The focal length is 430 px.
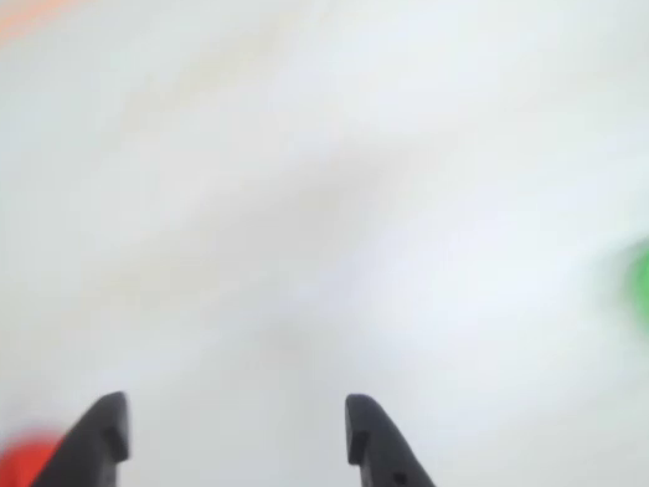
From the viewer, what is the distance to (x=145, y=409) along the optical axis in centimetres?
22.2

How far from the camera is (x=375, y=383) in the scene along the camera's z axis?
221mm

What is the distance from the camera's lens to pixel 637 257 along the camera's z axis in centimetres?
23.9

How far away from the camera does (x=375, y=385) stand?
0.220m

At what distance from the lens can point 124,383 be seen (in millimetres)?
227

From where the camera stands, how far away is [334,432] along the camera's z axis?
216 mm

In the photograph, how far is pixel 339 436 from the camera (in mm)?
215

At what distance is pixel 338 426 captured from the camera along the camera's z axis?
217mm
